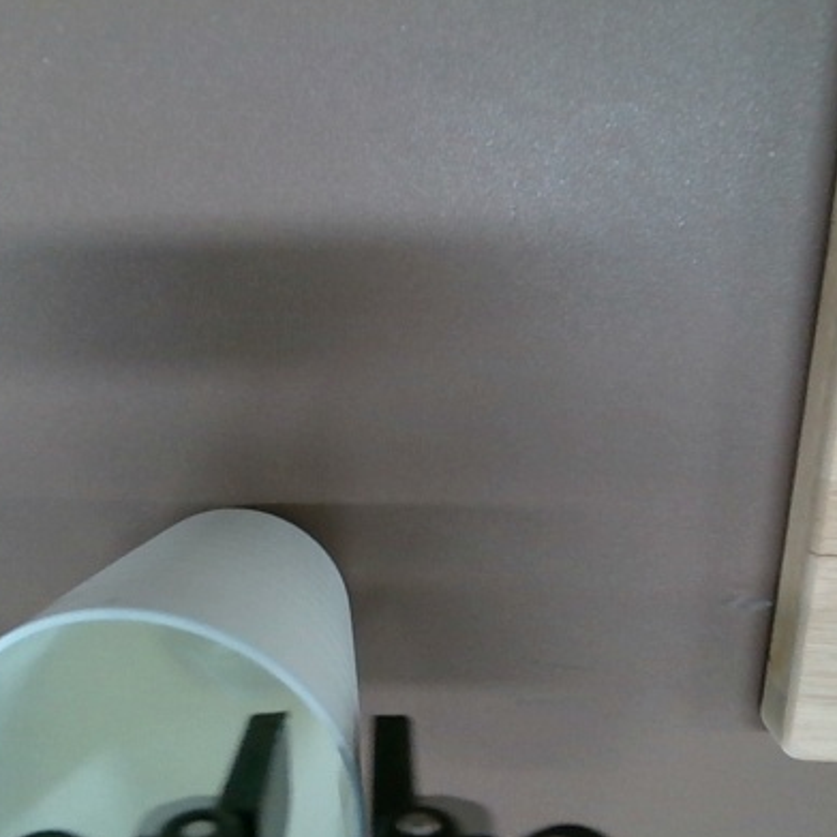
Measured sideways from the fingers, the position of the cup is 0.052 metres left.
